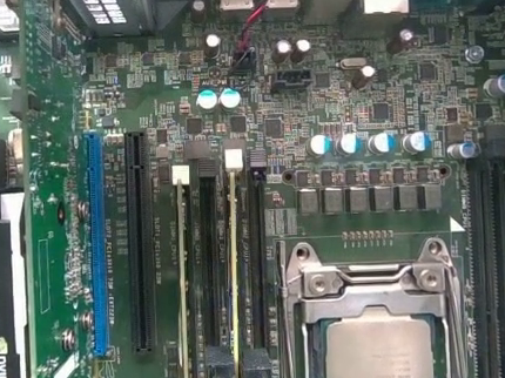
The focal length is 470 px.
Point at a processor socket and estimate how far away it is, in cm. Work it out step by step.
Location: (377, 353)
Edge pixels: (283, 342), (464, 335)
Span in pixels = √((464 − 283)² + (342 − 335)²) = 181 px
Actual span ≈ 7.6 cm
Depth = focal length × actual span / span in pixels = 470 × 7.6 / 181 = 19.7 cm
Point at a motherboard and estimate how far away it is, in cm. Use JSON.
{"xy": [361, 112], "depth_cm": 19.8}
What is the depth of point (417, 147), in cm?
18.9
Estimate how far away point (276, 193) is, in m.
0.197
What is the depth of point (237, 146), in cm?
19.1
